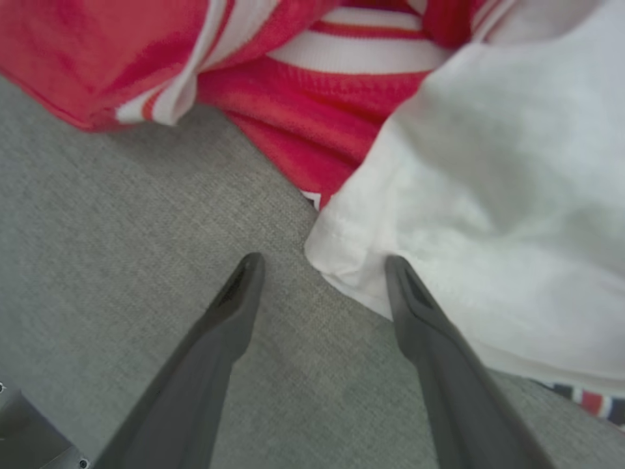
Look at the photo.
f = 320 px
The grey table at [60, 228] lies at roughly 11 cm from the camera.
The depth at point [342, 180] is 10 cm.
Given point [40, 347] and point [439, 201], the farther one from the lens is point [40, 347].
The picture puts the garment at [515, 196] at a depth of 8 cm.
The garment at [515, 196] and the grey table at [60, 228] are 15 cm apart.
